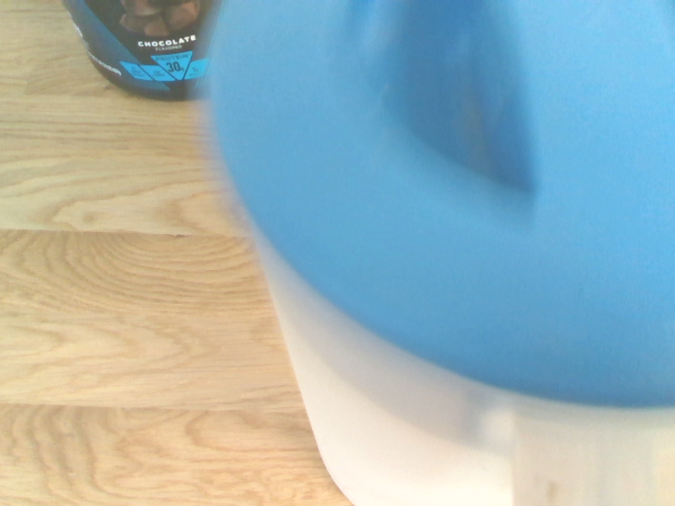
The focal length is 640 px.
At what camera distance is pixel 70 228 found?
0.361 meters

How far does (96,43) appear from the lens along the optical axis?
0.363 metres

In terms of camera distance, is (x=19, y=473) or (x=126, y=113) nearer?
(x=19, y=473)

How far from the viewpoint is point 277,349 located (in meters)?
0.328

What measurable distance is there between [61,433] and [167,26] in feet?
0.704

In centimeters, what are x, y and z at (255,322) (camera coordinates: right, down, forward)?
(-4.4, 3.9, 33.5)

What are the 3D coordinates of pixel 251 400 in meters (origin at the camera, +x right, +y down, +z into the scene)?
(-0.043, 0.076, 0.316)

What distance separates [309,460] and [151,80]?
233 millimetres

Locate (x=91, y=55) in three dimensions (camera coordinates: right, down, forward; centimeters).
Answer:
(-14.7, -11.4, 38.4)

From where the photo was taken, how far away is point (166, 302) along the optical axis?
34.1 centimetres

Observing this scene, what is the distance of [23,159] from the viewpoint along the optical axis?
1.255 feet

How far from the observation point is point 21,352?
328mm

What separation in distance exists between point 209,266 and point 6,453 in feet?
0.429

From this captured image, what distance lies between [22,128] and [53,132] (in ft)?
0.064

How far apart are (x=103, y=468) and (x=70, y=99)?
0.750 ft

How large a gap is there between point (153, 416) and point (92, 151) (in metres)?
0.168

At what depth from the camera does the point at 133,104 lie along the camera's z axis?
0.401 metres

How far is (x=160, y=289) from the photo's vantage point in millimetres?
344

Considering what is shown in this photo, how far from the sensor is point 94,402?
0.316 metres
